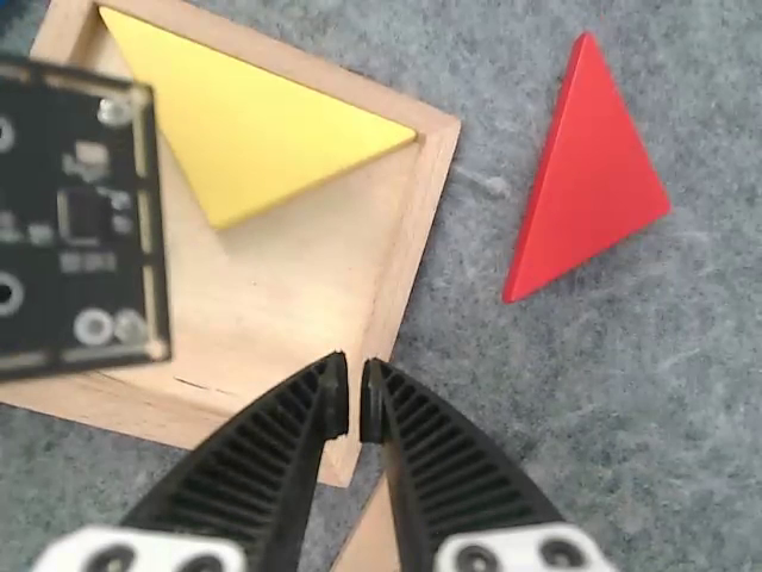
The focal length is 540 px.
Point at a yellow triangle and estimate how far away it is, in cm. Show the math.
Position in the image: (250, 125)
Opposite edges: (203, 210), (259, 70)
Size in the image = √((259 - 203)² + (210 - 70)²) = 151 px
Real size ≈ 4.6 cm
Distance = focal length · real size / size in the image = 540 · 4.6 / 151 = 16.5 cm
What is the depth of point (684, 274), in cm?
19.9
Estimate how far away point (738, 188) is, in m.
0.20
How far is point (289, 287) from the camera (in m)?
0.17
